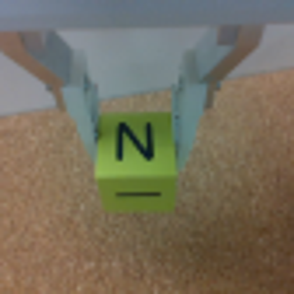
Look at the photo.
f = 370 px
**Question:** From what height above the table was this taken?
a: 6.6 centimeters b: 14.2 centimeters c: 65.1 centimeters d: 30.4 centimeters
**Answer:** d

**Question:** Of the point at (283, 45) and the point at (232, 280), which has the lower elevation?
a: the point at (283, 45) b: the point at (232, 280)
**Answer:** b

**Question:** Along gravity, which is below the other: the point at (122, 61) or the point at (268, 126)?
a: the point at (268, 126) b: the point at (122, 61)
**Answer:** a

